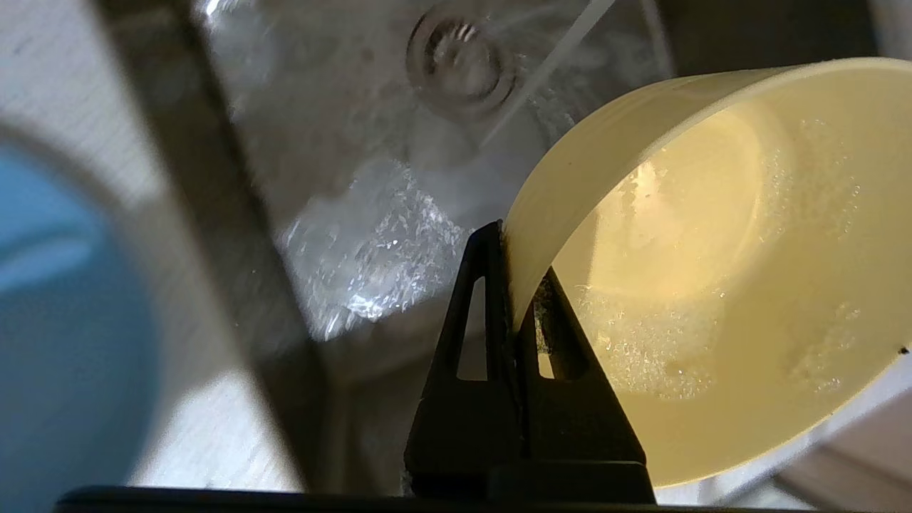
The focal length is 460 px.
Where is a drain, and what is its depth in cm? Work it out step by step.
Position in the image: (460, 68)
Edges: (413, 30), (500, 104)
Span in pixels = √((500 - 413)² + (104 - 30)²) = 114 px
True span ≈ 11.4 cm
Distance = focal length × true span / span in pixels = 460 × 11.4 / 114 = 46.0 cm
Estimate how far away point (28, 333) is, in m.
0.204
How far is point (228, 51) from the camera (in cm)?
41.8
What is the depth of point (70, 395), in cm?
20.9
